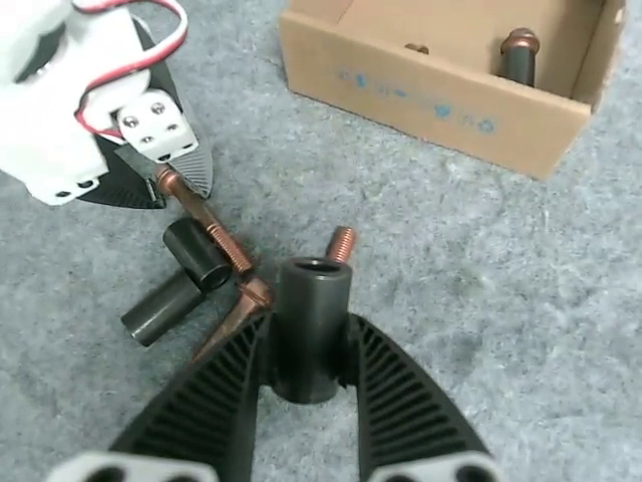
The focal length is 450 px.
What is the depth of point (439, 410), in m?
0.088
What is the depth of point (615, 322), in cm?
19.8
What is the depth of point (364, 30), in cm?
28.1
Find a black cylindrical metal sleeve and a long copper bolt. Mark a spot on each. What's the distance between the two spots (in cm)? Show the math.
Black cylindrical metal sleeve: pixel (188, 241), depth ≈ 21.0 cm
Long copper bolt: pixel (171, 185), depth ≈ 22.8 cm
Gap across the image ≈ 3.2 cm
Depth gap = 22.8 - 21.0 = 1.8 cm
Total distance = sqrt(gap across the image^2 + depth gap^2) = sqrt(3.2^2 + 1.8^2) = 3.7 cm
